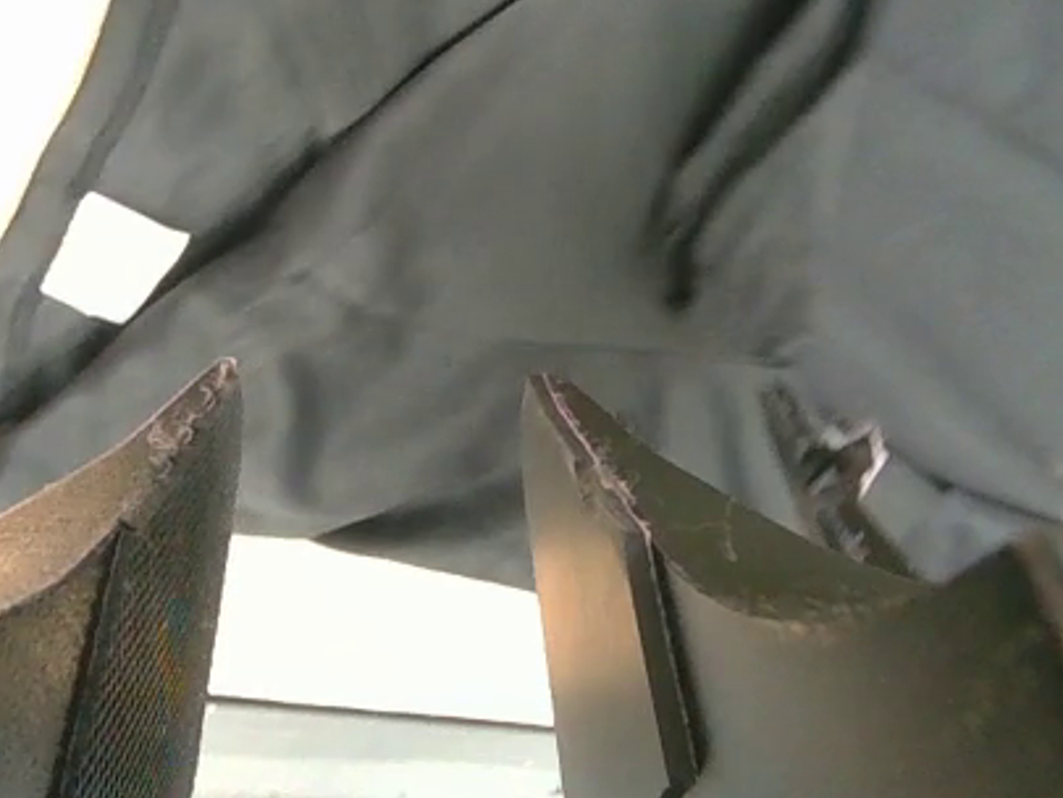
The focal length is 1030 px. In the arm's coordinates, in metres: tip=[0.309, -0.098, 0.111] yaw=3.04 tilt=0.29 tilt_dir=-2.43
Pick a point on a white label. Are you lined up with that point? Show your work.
White label: at (114, 255)
Going straight down, the gripper lands at: (300, 75)
Gap right in the picture: about -0.046 m
Gap up in the picture: about -0.042 m
Picture right, in the arm's axes = (cos(yaw), sin(yaw)) = (cos(3.04), sin(3.04)) = (-0.995, 0.101)
Picture up, in the arm's axes = (-sin(yaw), cos(yaw)) = (-0.101, -0.995)
Move = gap right * picture right + gap up * picture up = -0.046 * (-0.995, 0.101) + (-0.042) * (-0.101, -0.995) = (0.050, 0.037) m
New position = tip + move = (0.309, -0.098) + (0.050, 0.037) = (0.359, -0.061) m
Length of the move = sqrt(0.050^2 + 0.037^2) = 0.062 m
Lined up (within 0.02 m)? 0.062 >= 0.02, so no
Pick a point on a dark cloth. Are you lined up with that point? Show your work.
Dark cloth: at (681, 19)
Going straight down, the gripper lands at: (300, 75)
Gap right in the picture: about 0.087 m
Gap up in the picture: about 0.008 m
Picture right, in the arm's axes = (cos(yaw), sin(yaw)) = (cos(3.04), sin(3.04)) = (-0.995, 0.101)
Picture up, in the arm's axes = (-sin(yaw), cos(yaw)) = (-0.101, -0.995)
Move = gap right * picture right + gap up * picture up = 0.087 * (-0.995, 0.101) + 0.008 * (-0.101, -0.995) = (-0.087, 0.001) m
New position = tip + move = (0.309, -0.098) + (-0.087, 0.001) = (0.222, -0.097) m
Length of the move = sqrt((-0.087)^2 + 0.001^2) = 0.087 m
Lined up (within 0.02 m)? 0.087 >= 0.02, so no
